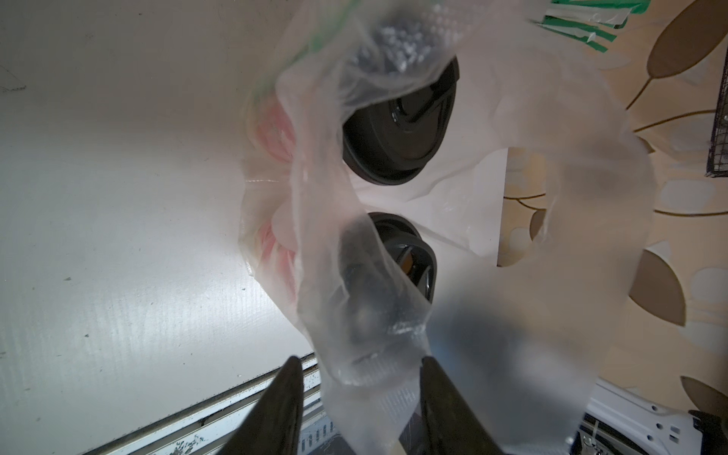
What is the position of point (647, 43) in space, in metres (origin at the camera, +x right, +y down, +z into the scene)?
(0.551, -0.332, 0.489)

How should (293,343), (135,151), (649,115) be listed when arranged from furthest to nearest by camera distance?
1. (649,115)
2. (293,343)
3. (135,151)

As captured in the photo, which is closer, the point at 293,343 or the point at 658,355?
the point at 293,343

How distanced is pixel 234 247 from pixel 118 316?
0.325 ft

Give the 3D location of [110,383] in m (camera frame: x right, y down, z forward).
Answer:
(-0.208, 0.121, 0.209)

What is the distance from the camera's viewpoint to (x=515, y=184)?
2.221 ft

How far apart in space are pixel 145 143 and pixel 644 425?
0.623 meters

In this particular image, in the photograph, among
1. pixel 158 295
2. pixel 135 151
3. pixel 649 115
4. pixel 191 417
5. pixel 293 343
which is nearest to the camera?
pixel 135 151

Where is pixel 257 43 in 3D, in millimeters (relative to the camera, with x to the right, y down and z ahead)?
(-102, -166, 246)

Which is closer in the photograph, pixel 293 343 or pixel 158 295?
pixel 158 295

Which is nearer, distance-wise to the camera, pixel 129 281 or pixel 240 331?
pixel 129 281

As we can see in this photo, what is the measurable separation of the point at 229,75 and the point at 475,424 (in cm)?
28.9

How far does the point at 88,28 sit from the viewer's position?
17.8 cm

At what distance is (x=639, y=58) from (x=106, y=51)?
82.0 cm

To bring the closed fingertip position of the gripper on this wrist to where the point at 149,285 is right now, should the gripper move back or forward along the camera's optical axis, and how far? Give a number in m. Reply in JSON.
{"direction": "forward", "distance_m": 0.122}

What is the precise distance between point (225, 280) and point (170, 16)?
216mm

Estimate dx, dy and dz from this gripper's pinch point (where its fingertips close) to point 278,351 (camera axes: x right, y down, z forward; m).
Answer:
(-0.100, 0.089, 0.207)

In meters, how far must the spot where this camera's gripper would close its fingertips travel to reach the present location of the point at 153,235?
0.218

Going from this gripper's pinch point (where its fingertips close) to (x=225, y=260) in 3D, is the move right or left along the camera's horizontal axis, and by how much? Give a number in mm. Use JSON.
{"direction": "left", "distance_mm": 136}

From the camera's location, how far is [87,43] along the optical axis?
178 millimetres

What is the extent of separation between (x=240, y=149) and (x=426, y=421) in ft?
0.832

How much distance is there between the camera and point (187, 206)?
0.746ft

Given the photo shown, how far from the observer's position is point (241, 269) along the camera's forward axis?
26.4 cm

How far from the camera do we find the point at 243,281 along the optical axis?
0.267 meters

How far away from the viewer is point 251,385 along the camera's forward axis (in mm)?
287

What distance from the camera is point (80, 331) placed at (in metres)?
0.194

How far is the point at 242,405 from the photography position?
0.926 ft
